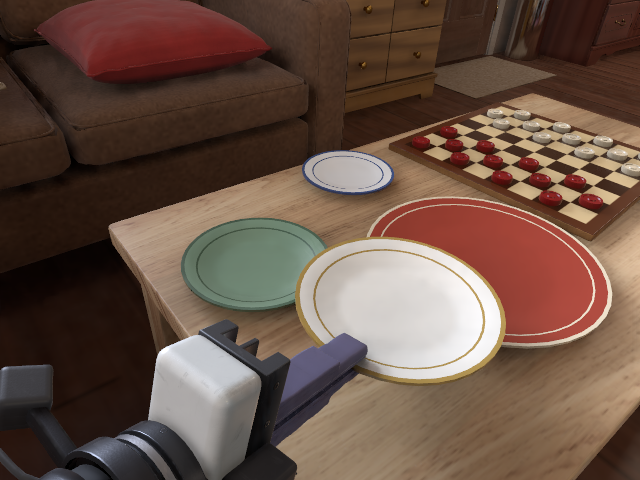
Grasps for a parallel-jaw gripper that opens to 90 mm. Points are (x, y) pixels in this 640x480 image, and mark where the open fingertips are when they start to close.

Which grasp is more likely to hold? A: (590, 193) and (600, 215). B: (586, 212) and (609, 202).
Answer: A

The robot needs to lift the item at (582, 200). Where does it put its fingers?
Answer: [[571, 193], [610, 213]]

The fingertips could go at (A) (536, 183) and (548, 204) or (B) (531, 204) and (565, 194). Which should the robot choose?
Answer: B

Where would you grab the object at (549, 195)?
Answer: [[531, 195], [569, 205]]

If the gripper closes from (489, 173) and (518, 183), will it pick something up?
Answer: Yes

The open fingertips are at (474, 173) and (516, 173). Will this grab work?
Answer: No

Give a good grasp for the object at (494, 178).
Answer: [[484, 176], [518, 183]]

